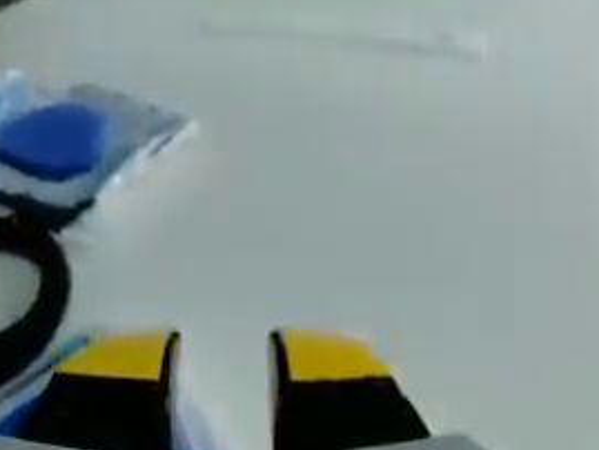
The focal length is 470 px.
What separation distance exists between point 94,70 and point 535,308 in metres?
0.42

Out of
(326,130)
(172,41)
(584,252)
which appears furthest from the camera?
(172,41)

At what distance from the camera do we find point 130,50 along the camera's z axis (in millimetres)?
438

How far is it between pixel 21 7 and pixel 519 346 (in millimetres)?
816

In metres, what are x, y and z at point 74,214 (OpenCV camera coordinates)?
(-0.125, -0.002, 0.244)

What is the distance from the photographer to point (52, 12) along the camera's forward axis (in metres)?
0.57

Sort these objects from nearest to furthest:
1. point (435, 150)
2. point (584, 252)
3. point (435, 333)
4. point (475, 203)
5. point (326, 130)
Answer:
point (435, 333)
point (584, 252)
point (475, 203)
point (435, 150)
point (326, 130)

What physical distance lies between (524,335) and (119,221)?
220 millimetres

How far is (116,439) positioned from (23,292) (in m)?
0.19

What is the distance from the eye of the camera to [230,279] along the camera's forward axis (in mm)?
227

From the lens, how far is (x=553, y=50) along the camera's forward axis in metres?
0.39

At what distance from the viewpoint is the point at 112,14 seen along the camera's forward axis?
0.53 m

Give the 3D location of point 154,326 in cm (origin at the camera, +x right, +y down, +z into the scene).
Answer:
(-6.4, 4.9, 20.8)

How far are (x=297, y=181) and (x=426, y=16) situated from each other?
0.29m

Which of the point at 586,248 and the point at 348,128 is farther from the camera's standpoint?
the point at 348,128

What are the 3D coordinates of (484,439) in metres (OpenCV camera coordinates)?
(0.074, 0.086, 0.162)

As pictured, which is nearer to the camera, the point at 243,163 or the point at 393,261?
the point at 393,261

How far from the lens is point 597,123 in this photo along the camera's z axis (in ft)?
0.98

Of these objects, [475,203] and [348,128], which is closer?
[475,203]

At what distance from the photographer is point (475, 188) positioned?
263mm

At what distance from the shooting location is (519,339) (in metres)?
0.19

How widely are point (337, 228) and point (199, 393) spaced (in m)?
0.11

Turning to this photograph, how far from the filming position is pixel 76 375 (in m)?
0.08
